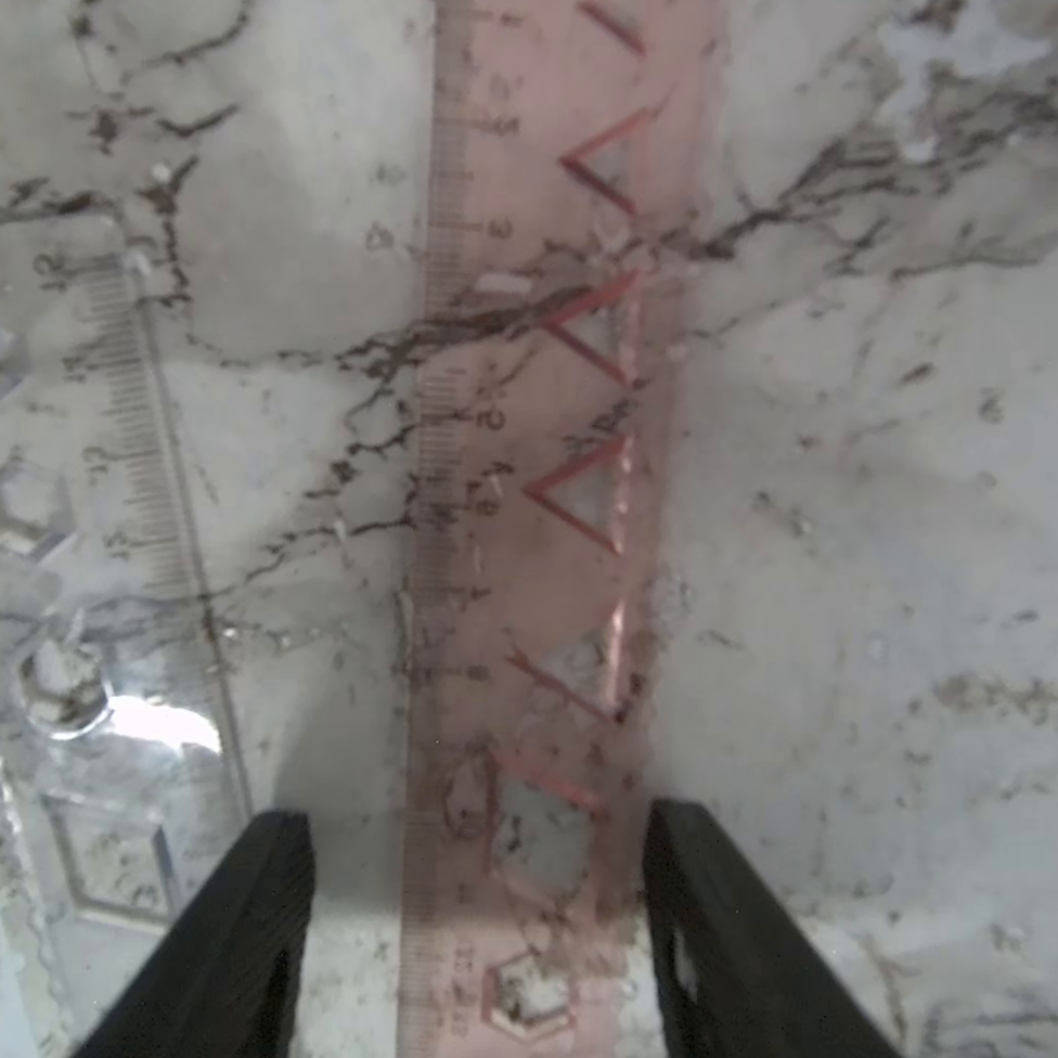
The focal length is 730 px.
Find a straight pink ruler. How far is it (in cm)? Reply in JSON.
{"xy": [572, 245], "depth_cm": 8.2}
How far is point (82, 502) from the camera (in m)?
0.088
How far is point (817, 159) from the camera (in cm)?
8.1
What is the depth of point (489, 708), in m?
0.093
